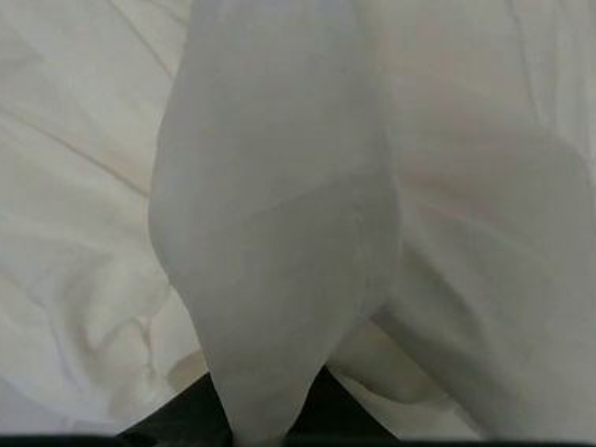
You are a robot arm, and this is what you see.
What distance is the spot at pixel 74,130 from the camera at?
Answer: About 25.0 cm.
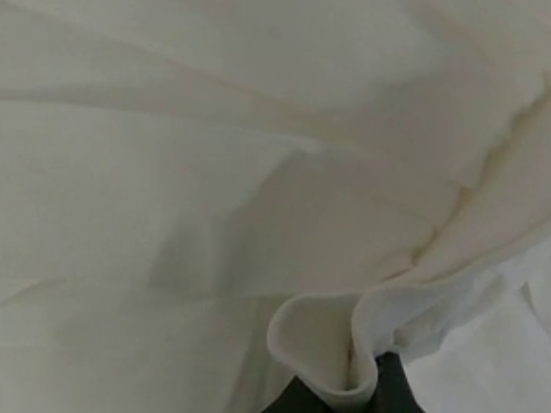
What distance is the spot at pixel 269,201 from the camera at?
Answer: About 20.7 cm.
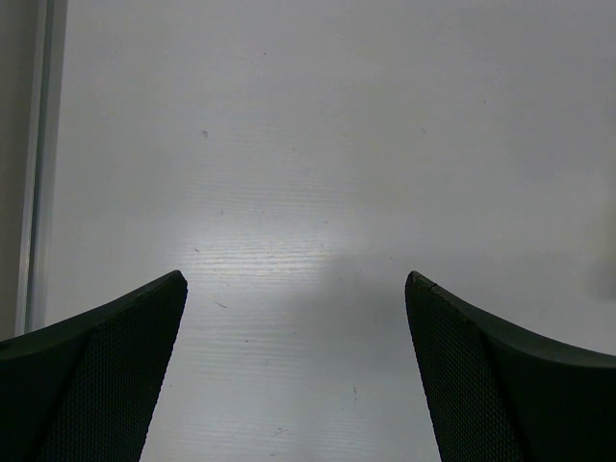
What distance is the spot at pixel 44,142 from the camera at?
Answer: About 39.4 cm.
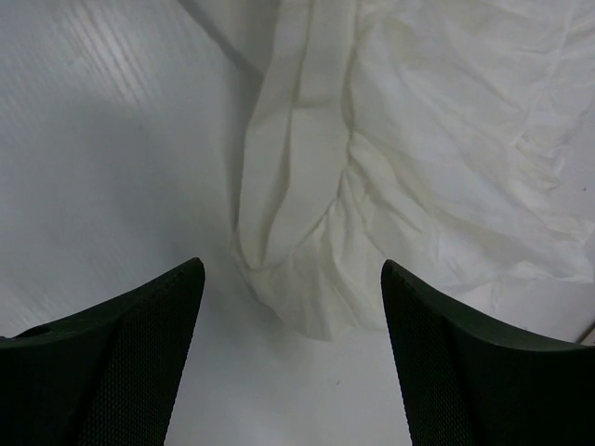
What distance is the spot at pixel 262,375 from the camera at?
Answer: About 24.8 cm.
